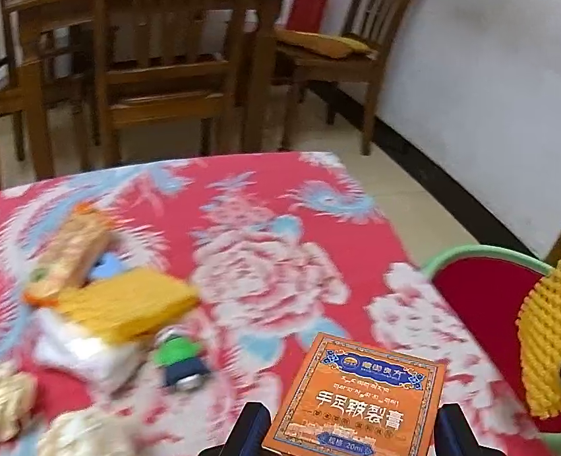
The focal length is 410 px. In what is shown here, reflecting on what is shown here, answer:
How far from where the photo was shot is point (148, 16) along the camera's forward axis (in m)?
0.843

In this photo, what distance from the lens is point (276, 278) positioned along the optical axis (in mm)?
312

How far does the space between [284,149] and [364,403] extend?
1577 millimetres

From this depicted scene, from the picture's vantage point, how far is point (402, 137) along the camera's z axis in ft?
5.634

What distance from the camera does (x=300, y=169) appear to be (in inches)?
18.11

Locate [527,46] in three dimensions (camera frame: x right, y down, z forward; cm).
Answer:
(73.9, -63.1, 104.6)

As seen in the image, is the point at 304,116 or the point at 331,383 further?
the point at 304,116

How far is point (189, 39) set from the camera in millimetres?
929

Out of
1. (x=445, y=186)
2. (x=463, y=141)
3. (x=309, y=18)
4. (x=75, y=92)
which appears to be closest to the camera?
(x=75, y=92)

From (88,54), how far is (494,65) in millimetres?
1653

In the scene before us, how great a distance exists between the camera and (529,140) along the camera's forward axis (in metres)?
1.108

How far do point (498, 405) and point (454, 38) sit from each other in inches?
58.37

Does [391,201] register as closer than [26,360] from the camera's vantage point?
No

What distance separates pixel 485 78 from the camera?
1240mm

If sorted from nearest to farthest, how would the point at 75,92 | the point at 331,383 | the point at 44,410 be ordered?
the point at 331,383 < the point at 44,410 < the point at 75,92

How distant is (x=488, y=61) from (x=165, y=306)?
4.560 ft

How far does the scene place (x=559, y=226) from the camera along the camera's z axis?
1.035 m

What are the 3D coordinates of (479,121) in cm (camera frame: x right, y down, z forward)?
(68.3, -41.0, 129.9)

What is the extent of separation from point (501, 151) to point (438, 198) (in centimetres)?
37.1

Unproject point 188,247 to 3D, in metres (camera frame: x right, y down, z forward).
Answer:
(-0.076, 0.014, 0.331)

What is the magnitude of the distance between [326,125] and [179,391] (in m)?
1.915

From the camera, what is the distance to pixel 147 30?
34.23 inches

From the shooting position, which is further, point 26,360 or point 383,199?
point 383,199
